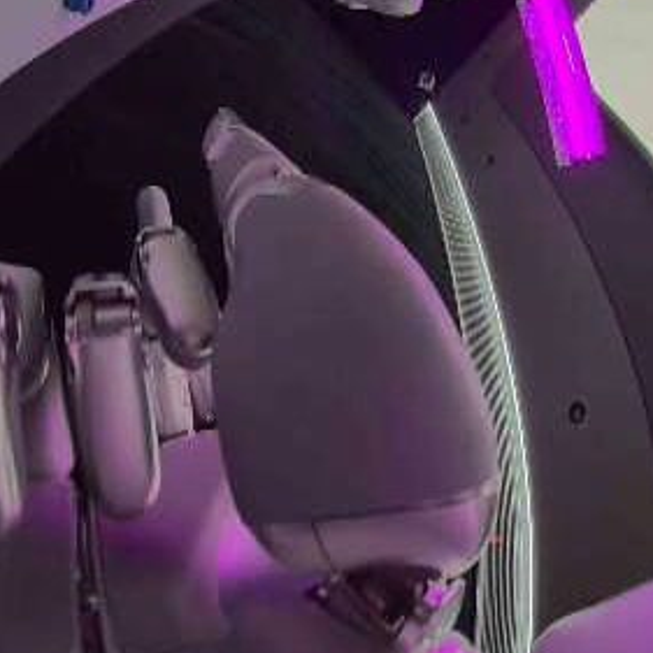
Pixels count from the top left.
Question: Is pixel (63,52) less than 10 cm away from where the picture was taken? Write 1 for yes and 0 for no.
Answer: 0

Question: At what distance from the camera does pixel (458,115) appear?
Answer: 225 cm

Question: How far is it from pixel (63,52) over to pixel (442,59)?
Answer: 309 cm

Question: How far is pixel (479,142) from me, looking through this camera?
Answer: 199 cm

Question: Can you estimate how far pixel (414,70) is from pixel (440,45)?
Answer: 31 cm

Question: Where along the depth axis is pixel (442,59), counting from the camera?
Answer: 237 cm

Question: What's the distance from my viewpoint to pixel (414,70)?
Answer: 244 cm

